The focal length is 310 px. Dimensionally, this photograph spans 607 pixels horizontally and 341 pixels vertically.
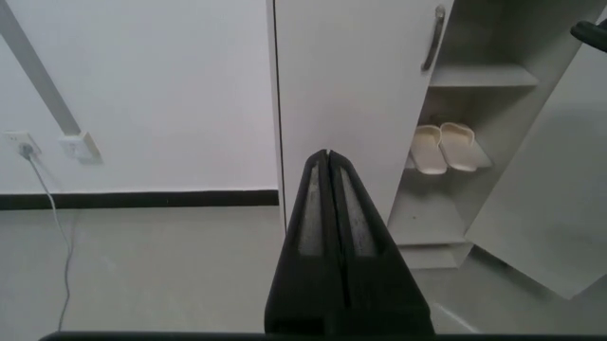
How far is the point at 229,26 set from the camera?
0.696m

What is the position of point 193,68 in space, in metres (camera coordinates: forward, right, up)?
(0.759, -0.261, 0.256)

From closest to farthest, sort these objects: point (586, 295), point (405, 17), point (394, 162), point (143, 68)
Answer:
point (405, 17)
point (394, 162)
point (143, 68)
point (586, 295)

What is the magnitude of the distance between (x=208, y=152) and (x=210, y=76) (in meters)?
0.249

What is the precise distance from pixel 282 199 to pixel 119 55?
20.22 inches

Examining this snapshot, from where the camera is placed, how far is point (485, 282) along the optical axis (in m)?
0.921

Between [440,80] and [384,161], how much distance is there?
181 mm

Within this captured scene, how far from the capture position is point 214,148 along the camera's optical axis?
0.928 m

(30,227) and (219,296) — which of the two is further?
(30,227)

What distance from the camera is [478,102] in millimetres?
795

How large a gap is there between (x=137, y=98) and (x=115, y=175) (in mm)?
317

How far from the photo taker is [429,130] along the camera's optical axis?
77.5 cm

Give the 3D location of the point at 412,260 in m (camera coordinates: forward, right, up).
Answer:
(0.937, 0.331, -0.258)

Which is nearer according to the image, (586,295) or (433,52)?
(433,52)

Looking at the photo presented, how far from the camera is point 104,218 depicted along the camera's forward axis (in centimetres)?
104.4

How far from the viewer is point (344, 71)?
0.482m

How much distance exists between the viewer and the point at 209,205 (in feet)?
3.524

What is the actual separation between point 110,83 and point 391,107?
2.243 ft

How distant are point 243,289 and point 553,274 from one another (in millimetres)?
768

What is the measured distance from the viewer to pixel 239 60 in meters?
0.747

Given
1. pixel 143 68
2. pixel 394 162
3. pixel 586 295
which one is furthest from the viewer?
pixel 586 295

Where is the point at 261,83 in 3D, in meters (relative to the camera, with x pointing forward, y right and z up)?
(0.792, -0.102, 0.228)

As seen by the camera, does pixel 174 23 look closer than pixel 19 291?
Yes
